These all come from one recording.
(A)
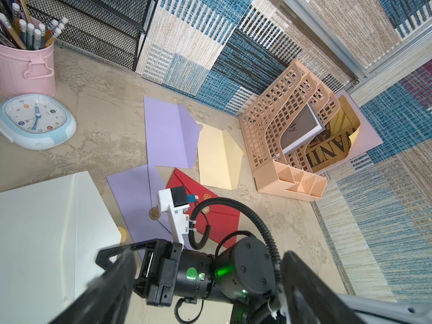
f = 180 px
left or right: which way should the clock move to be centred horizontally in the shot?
right
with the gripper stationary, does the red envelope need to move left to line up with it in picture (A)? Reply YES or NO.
YES
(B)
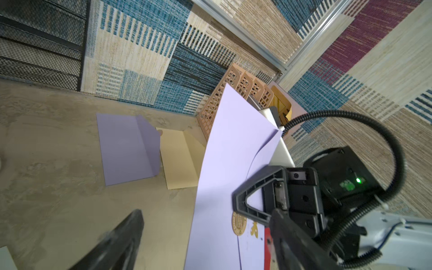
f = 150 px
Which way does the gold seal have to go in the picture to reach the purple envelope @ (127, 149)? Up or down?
up
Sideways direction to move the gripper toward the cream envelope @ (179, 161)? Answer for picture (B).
left
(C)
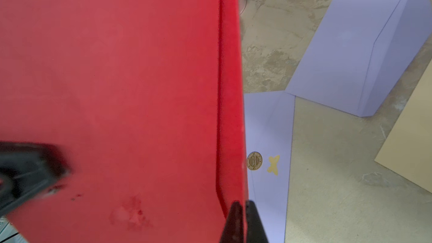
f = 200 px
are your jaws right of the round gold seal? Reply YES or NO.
NO
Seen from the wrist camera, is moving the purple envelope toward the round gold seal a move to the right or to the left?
left
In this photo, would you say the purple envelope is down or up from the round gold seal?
up
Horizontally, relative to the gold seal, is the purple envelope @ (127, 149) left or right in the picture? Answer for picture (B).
left
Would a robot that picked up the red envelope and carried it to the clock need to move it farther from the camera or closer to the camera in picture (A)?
closer
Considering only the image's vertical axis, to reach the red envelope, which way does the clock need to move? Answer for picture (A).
down
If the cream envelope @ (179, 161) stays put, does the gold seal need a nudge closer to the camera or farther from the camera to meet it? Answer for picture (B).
farther
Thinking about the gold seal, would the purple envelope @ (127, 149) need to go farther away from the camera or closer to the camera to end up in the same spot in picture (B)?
closer
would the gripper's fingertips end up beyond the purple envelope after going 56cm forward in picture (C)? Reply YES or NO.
YES
